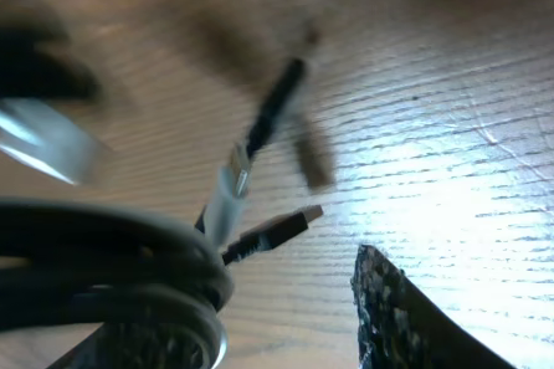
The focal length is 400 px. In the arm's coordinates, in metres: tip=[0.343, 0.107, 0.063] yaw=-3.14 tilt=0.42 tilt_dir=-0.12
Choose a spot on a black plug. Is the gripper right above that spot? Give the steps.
Black plug: at (278, 230)
Spot straight below the gripper: (347, 171)
Error right in the image ≈ -0.029 m
Error up in the image ≈ -0.037 m
Image right, in the arm's axes = (cos(yaw), sin(yaw)) = (cos(-3.14), sin(-3.14)) = (-1.000, -0.002)
Image up, in the arm's axes = (-sin(yaw), cos(yaw)) = (0.002, -1.000)
Move = error right * image right + error up * image up = -0.029 * (-1.000, -0.002) + (-0.037) * (0.002, -1.000) = (0.029, 0.037) m
Target = tip + move = (0.343, 0.107) + (0.029, 0.037) = (0.372, 0.144) m
Distance to move = sqrt(0.029^2 + 0.037^2) = 0.047 m
Lined up (within 0.02 m)? 0.047 >= 0.02, so no
